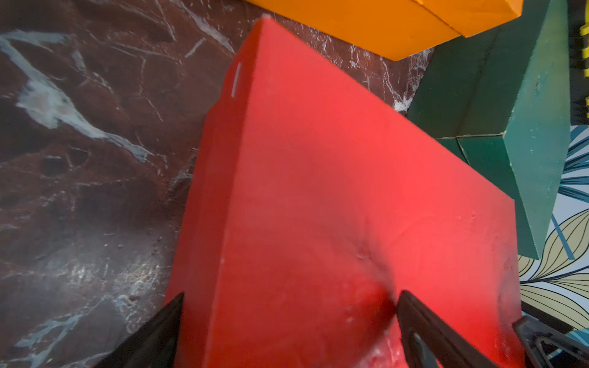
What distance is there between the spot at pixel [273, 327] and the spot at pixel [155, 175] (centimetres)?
13.7 centimetres.
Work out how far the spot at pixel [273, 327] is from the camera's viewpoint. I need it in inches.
2.8 inches.
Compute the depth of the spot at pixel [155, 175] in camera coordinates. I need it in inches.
6.1 inches.
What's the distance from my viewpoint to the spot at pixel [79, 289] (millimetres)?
138 millimetres.
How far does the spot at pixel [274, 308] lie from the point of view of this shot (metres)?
0.072 metres.
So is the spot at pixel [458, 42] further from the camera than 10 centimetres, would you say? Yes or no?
Yes.
